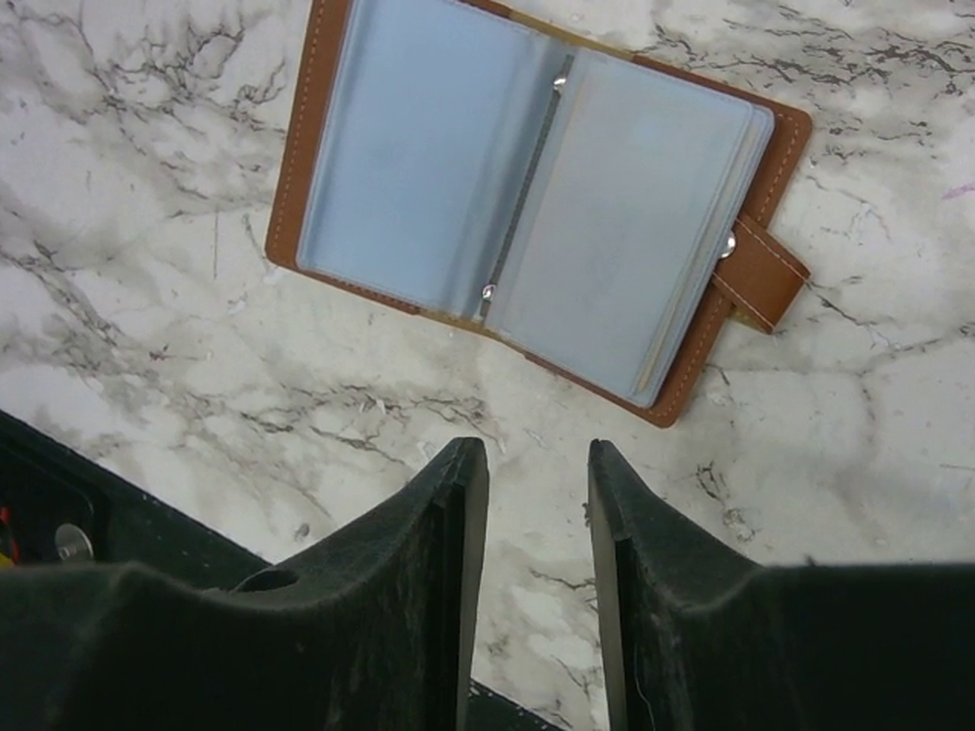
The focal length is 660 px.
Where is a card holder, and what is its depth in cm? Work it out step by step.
Position in the image: (529, 175)
Edges: (292, 115), (797, 291)
Size in pixels = sqrt((797 - 292)^2 + (291 - 115)^2) = 535 px
True size ≈ 16.9 cm
Distance = focal length * true size / size in pixels = 660 * 16.9 / 535 = 20.8 cm
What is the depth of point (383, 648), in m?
0.063
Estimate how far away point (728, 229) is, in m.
0.192
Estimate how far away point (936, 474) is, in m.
0.195
